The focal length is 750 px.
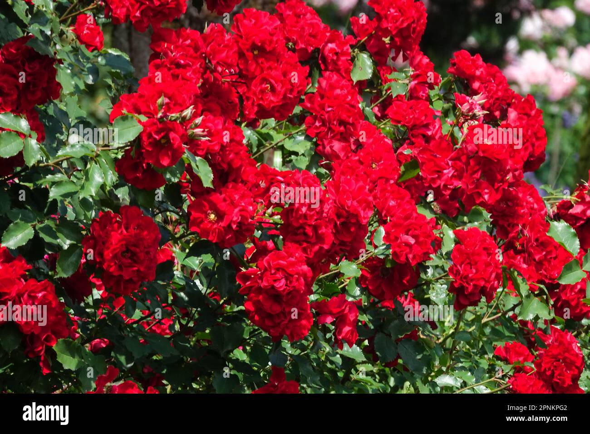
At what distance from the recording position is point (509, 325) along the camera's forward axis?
2.79m

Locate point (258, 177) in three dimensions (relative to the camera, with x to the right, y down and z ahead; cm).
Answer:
(-10, -11, 208)

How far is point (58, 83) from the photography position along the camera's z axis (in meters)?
2.27

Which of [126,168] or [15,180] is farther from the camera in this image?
[15,180]

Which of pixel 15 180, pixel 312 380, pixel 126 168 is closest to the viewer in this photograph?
pixel 126 168

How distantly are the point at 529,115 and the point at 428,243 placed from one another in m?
0.96

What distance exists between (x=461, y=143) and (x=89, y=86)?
1649 mm

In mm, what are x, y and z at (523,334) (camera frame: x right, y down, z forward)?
(863, 446, 2846)

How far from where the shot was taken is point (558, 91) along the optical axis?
8.51 metres

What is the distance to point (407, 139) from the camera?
8.86ft

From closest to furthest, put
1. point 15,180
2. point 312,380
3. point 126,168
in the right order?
point 126,168 → point 312,380 → point 15,180

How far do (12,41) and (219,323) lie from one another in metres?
1.06

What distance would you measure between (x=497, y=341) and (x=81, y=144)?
67.7 inches

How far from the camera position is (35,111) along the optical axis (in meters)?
2.32

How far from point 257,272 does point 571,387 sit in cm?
114

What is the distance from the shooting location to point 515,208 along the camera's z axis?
8.29 ft

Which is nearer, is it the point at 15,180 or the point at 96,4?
the point at 96,4

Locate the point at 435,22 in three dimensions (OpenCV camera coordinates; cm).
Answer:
(163, -225, 873)

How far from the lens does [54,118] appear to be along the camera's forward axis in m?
2.49

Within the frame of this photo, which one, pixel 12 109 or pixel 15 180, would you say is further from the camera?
pixel 15 180

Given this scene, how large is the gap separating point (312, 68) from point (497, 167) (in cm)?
77

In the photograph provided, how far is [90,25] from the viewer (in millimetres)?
2480
